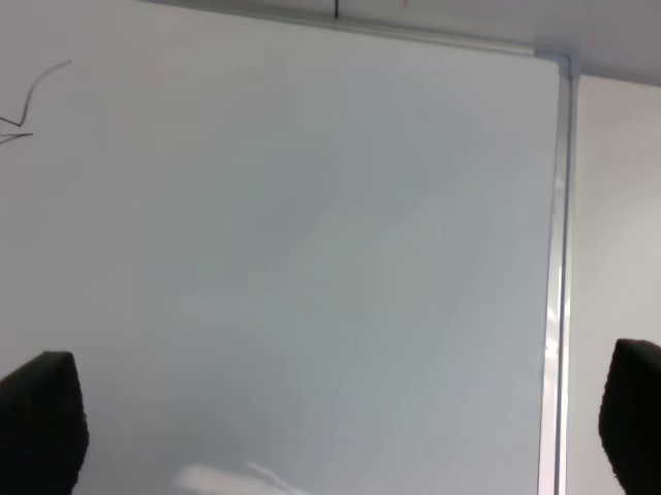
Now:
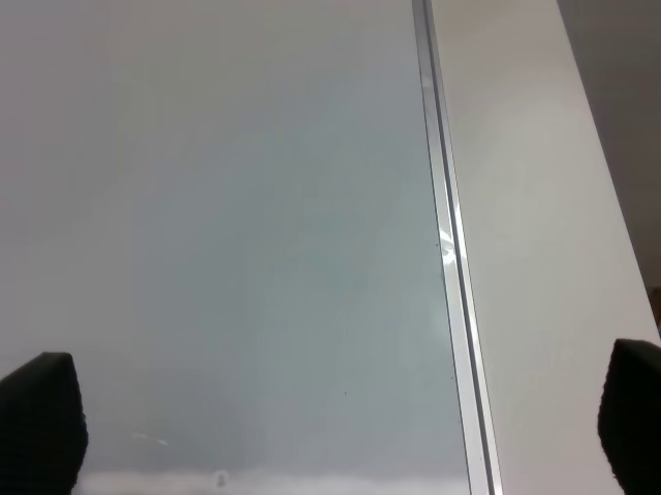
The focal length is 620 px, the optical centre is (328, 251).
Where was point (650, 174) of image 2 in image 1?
out of view
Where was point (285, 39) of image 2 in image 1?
[432, 128]
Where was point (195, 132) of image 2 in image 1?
[340, 204]
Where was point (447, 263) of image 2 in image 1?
[549, 357]
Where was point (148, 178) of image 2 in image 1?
[295, 240]
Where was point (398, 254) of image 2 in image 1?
[502, 344]
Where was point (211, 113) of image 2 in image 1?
[356, 189]
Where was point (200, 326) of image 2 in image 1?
[318, 377]
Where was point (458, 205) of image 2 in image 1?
[568, 308]
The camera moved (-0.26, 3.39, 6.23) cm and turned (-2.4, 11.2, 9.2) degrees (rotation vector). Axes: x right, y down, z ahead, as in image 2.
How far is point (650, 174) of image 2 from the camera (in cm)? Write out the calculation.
Same point in image 1: out of view, so can't triangulate
Estimated depth ≈ 95.2 cm
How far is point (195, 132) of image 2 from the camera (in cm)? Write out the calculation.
Same point in image 1: (340, 204)
Lens distortion: small
With the camera's turn undone = (340, 204) rotated by (2.4, -11.2, -9.2) degrees = (208, 185)
Shift in y = 185 − 132 = 53 px
Pixels from centre = 185 − 251 = -66 px
Depth = (focal length × move down − pixels from centre × move ahead) ÷ shift = (620 × 3.39 − (-66) × 6.23) ÷ 53 = (2101.8 − (-411.18)) ÷ 53 = 2512.98 ÷ 53 = 47.4 cm
